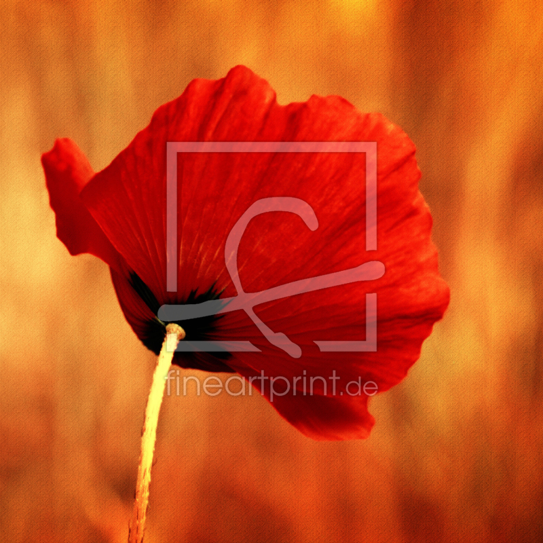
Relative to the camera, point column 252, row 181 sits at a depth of one hundred thirty-six millimetres.
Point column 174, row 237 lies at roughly one hundred forty-one millimetres from the camera.
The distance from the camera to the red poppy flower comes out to one hundred thirty-eight millimetres.
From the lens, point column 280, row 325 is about one hundred forty-five millimetres away.
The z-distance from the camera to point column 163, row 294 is one hundred forty-seven millimetres.
